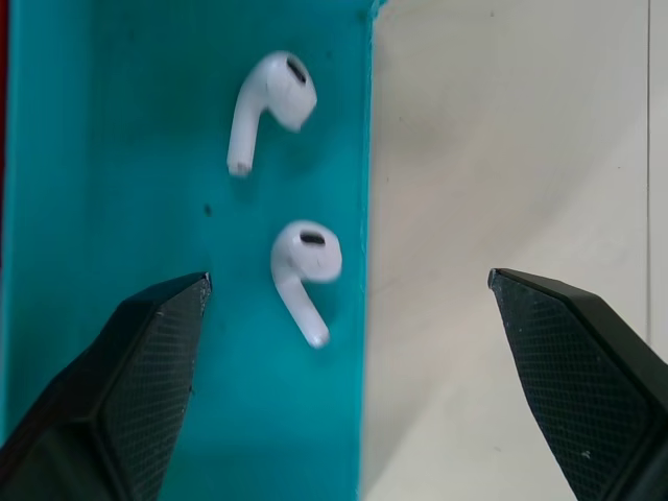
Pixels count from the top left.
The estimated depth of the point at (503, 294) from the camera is 10 cm.
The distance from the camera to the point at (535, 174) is 15 cm.
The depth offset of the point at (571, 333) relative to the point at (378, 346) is -7 cm.
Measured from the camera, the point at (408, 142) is 14 cm away.
